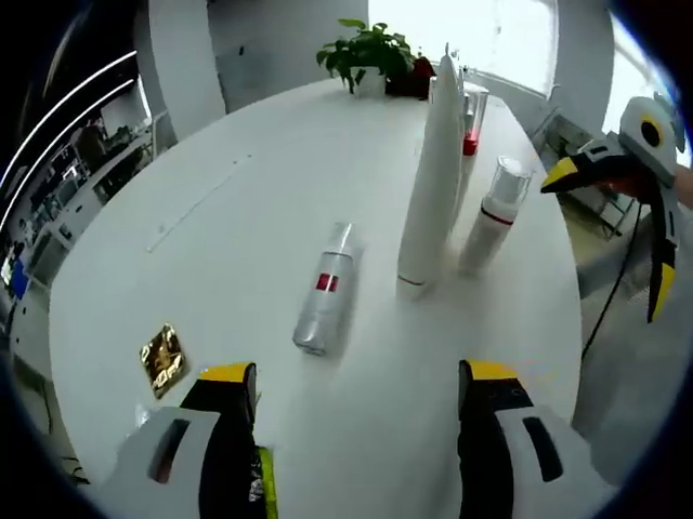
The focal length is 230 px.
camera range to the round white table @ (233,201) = 31cm
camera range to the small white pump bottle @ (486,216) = 15cm
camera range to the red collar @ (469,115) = 12cm
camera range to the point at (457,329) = 18cm
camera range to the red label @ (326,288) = 18cm
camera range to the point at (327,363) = 17cm
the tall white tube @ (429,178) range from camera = 10cm
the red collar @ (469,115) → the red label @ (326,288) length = 17cm
